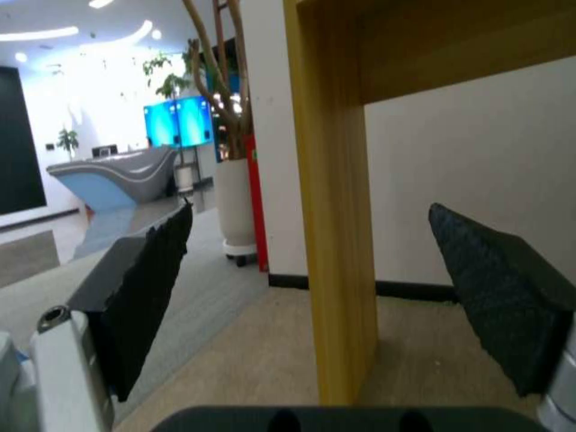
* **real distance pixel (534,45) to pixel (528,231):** 16.9 in
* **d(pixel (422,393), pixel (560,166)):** 24.8 in
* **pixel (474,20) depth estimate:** 26.4 in
